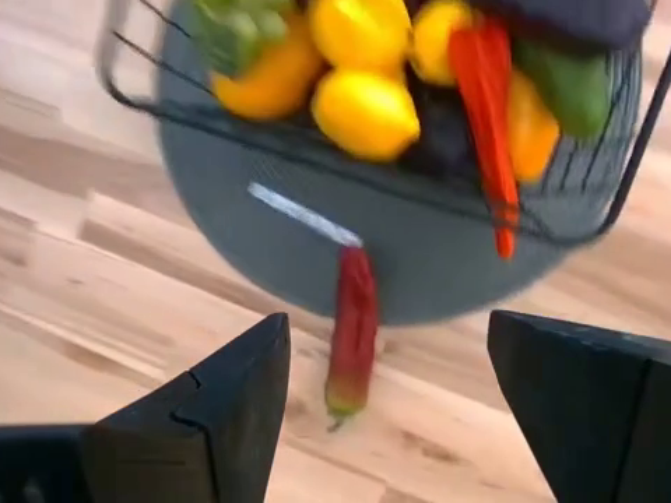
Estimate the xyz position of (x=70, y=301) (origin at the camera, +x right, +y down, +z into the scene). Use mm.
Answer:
(-232, 43, 403)

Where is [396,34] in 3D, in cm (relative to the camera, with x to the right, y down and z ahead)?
(3.7, -13.3, 27.6)

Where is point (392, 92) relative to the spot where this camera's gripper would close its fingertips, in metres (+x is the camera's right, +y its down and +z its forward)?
(0.020, -0.113, 0.161)

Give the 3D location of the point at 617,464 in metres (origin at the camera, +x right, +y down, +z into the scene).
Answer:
(0.040, 0.030, 0.063)

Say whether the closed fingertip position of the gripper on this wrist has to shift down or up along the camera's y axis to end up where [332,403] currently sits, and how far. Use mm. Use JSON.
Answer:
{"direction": "down", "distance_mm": 94}

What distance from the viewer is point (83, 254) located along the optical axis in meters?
0.40

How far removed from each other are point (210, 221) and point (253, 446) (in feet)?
1.05

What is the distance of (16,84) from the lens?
0.40 m

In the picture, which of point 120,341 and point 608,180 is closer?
point 608,180

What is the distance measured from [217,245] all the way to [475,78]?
234 millimetres

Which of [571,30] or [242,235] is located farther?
[242,235]

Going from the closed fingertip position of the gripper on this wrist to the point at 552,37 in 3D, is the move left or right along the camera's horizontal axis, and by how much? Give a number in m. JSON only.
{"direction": "right", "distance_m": 0.100}

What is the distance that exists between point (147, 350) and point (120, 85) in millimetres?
226

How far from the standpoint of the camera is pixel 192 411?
61mm

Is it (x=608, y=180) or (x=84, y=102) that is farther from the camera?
(x=84, y=102)

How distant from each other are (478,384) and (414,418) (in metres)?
0.06

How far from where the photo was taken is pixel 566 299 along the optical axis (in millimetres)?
340

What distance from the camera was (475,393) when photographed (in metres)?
0.35

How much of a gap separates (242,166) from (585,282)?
0.28 metres

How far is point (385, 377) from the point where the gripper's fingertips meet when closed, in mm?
269

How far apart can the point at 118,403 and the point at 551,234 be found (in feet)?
1.27

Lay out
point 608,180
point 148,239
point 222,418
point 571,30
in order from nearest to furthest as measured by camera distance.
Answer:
point 222,418 < point 571,30 < point 608,180 < point 148,239

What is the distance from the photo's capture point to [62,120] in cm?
39.7

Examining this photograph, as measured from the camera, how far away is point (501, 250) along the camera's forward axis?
11.94 inches

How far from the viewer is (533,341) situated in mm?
83

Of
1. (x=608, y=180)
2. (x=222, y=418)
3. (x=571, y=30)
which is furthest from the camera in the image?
(x=608, y=180)

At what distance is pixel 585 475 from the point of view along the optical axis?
0.07m
